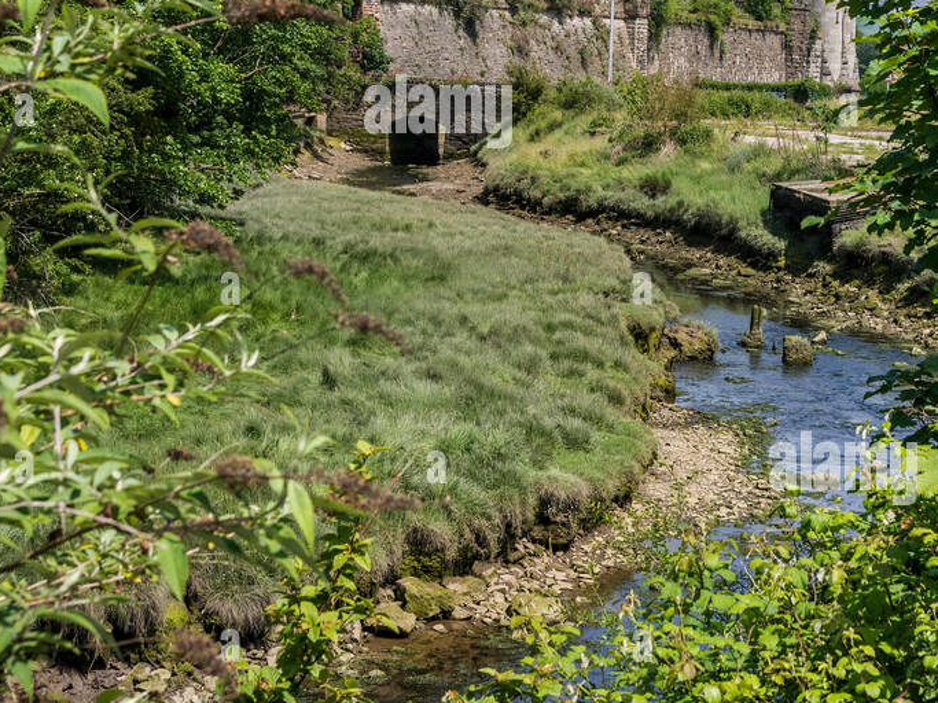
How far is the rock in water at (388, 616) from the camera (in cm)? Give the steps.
Edge pixels: (364, 618), (417, 618)
Physical size ≈ 37.6 cm
Size in pixels = 417 − 364 = 53 px
Focal length ≈ 1350 px
Distance from the camera = focal length × physical size / size in pixels = 1350 × 37.6 / 53 = 957.7 cm
